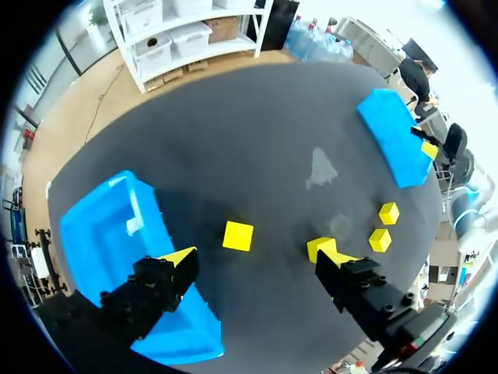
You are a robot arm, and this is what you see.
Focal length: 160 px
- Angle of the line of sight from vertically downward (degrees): 14
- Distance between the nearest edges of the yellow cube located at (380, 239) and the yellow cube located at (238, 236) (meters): 0.22
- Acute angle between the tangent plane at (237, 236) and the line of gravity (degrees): 88
